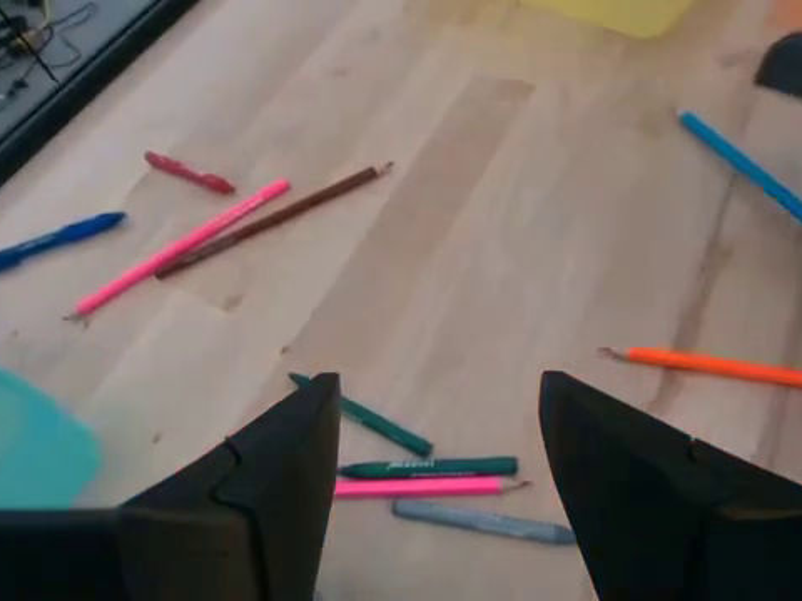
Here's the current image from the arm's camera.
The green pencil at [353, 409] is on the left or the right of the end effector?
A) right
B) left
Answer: B) left
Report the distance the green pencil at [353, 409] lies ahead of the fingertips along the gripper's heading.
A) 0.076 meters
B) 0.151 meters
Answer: B) 0.151 meters
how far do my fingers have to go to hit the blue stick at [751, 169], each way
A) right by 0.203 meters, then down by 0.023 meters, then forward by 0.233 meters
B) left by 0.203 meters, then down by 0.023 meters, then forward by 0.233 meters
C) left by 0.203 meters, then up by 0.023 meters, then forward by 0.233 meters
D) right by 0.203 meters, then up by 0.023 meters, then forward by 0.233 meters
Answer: D) right by 0.203 meters, then up by 0.023 meters, then forward by 0.233 meters
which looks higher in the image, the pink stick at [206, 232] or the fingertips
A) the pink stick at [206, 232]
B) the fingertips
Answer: A) the pink stick at [206, 232]
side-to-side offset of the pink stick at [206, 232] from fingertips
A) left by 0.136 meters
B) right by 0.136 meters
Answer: A) left by 0.136 meters
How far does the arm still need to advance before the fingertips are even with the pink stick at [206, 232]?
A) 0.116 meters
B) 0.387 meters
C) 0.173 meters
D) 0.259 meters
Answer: D) 0.259 meters
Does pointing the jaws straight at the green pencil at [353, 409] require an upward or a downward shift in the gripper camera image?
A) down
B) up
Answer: A) down
